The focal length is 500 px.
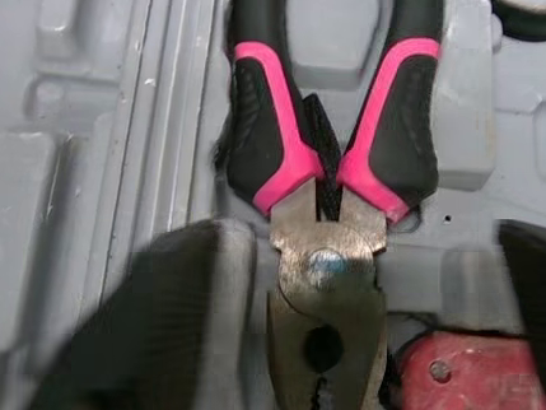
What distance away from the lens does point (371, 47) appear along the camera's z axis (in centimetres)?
12.8

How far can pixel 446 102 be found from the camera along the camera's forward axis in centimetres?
12.2

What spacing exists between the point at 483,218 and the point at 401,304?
0.096ft

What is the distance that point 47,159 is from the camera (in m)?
0.116

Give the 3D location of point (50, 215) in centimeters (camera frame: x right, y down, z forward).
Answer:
(-5.0, 0.2, 11.4)

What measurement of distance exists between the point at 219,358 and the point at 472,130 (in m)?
0.080

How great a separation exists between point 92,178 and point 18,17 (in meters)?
0.051

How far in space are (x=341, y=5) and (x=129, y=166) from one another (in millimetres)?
69

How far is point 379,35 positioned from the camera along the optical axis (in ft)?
0.425

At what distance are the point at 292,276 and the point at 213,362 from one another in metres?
0.024

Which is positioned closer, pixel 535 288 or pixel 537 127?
pixel 535 288

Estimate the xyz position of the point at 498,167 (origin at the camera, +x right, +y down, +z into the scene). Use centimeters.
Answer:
(5.6, -0.9, 11.9)

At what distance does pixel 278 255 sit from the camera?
11.4 centimetres

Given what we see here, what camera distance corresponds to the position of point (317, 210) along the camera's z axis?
0.347ft

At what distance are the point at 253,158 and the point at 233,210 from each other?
0.047 ft

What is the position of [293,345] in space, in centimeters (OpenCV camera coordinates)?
(0.4, 2.9, 10.1)

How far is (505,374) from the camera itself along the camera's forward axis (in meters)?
0.101

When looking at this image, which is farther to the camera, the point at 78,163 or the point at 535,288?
the point at 78,163

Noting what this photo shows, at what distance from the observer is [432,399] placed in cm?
10.1

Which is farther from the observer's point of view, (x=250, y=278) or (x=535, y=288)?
(x=250, y=278)

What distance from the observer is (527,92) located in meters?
0.124
